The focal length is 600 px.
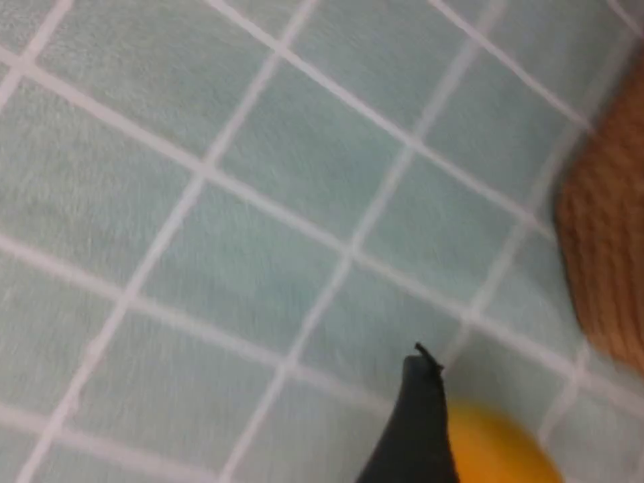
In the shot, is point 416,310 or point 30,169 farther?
point 416,310

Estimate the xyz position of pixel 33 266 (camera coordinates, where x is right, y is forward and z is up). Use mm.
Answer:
(-75, 164, -7)

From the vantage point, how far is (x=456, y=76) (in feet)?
0.652

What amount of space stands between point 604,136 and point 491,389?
0.098m

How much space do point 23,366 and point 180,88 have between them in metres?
0.085

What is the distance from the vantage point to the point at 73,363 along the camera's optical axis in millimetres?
168

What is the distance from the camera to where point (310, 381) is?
18.8 centimetres

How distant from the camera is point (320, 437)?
0.190m

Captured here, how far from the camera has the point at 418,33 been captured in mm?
194

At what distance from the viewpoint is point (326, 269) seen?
188mm

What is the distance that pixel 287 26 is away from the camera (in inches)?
7.10

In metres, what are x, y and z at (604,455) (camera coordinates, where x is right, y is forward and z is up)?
(0.107, 0.223, -0.081)

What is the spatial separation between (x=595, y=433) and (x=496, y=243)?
0.279ft

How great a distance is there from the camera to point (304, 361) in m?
0.187

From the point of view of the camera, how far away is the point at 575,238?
208 mm

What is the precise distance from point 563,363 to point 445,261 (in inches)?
2.47

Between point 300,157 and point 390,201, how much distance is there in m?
0.033

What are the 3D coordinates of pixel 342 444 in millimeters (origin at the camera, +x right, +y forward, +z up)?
(7, 192, -64)

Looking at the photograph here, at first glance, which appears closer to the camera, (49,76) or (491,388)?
(49,76)

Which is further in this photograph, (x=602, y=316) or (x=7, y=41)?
(x=602, y=316)

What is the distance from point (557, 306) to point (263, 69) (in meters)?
0.131
